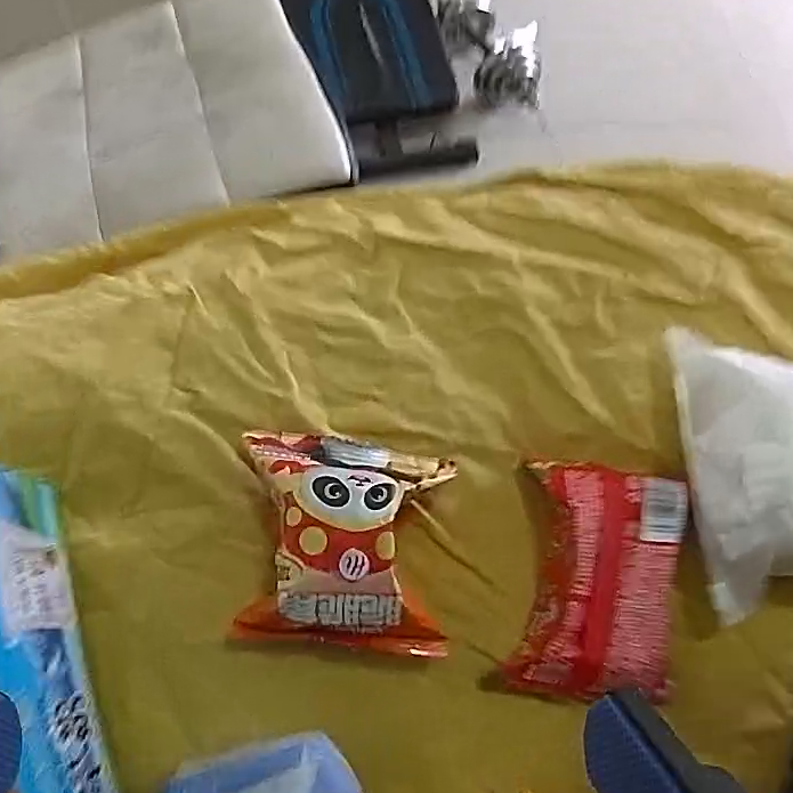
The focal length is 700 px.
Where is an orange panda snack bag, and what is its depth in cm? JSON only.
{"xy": [352, 547], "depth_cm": 24.9}
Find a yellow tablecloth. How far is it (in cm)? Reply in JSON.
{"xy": [409, 284], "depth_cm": 30.4}
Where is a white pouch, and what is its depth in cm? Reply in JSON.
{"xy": [785, 467], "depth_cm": 23.1}
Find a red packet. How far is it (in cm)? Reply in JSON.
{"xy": [603, 592], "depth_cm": 25.1}
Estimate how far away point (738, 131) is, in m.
1.064
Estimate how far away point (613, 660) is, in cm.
24.7
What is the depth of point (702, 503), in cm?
25.2
